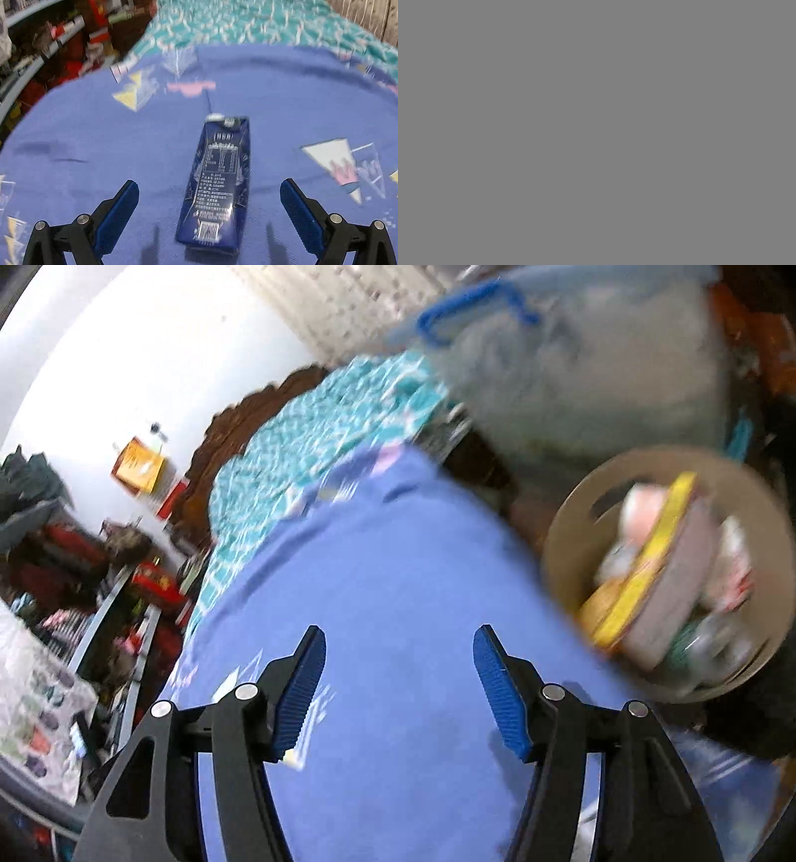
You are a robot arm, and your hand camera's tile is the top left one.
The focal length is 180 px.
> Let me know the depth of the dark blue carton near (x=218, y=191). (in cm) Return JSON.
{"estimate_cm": 13}
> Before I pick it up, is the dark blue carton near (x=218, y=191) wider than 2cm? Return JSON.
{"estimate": true}
